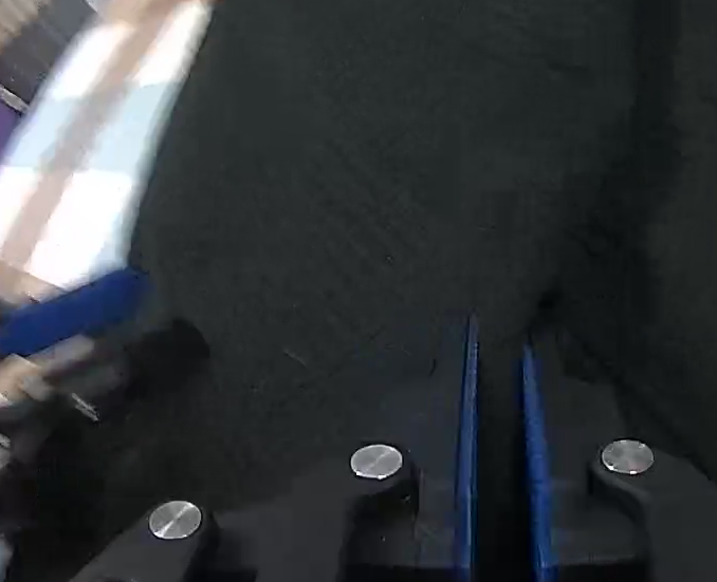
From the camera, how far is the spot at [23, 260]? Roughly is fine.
Roughly 13 inches.
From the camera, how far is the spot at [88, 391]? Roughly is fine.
Roughly 7 inches.
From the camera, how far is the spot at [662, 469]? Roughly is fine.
Roughly 3 inches.
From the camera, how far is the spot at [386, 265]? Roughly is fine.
Roughly 6 inches.
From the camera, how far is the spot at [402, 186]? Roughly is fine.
Roughly 6 inches.
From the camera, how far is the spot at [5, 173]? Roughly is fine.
Roughly 16 inches.
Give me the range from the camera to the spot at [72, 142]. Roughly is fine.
Roughly 14 inches.
